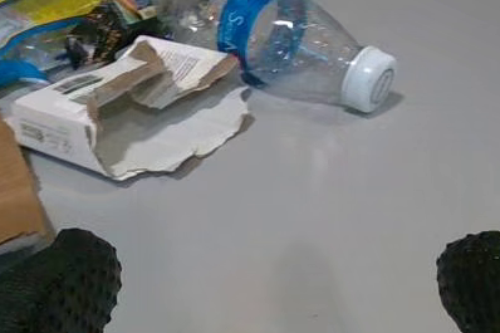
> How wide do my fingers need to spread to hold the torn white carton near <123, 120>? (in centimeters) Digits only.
10.8
